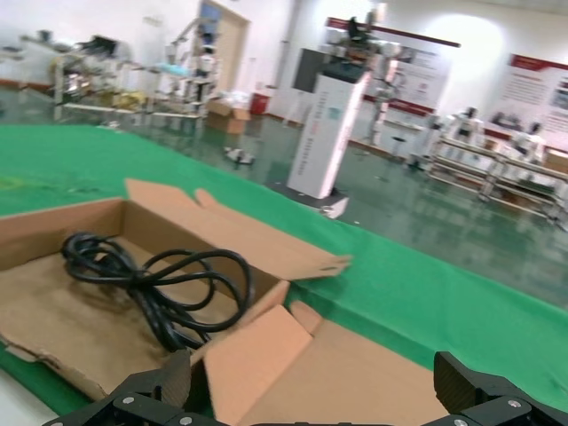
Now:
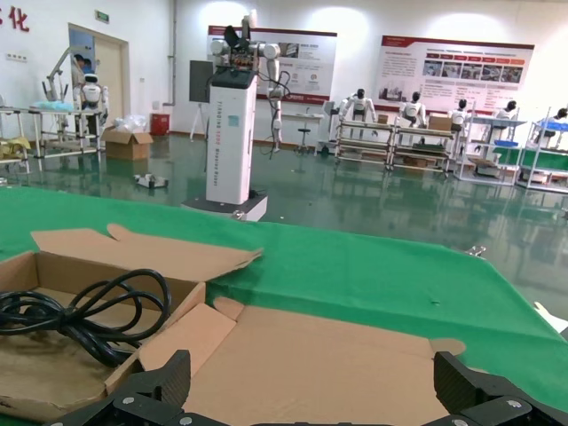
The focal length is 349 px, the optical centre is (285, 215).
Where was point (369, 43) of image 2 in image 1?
[496, 60]
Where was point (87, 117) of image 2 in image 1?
[197, 85]
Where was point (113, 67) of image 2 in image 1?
[230, 43]
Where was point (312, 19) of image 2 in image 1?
[438, 25]
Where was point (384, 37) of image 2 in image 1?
[515, 57]
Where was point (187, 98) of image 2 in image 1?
[291, 84]
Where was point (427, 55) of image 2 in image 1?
[562, 84]
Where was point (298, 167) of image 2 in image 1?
[383, 175]
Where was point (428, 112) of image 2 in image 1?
[545, 148]
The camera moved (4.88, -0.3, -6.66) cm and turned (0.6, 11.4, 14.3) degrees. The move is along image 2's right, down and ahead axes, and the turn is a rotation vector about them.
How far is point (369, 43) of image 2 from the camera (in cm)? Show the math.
In image 1: (496, 60)
Lens distortion: small
With the camera's turn undone = (496, 60) rotated by (-0.6, -11.4, -14.3) degrees = (371, 42)
Parallax in x = 371 - 369 = 2 px, too small to triangulate
Depth: about 608.2 cm
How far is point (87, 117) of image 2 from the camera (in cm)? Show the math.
In image 1: (197, 85)
Lens distortion: small
With the camera's turn undone = (197, 85) rotated by (-0.6, -11.4, -14.3) degrees = (87, 115)
Parallax in y = 115 - 117 = -2 px, too small to triangulate
Depth: about 500.5 cm
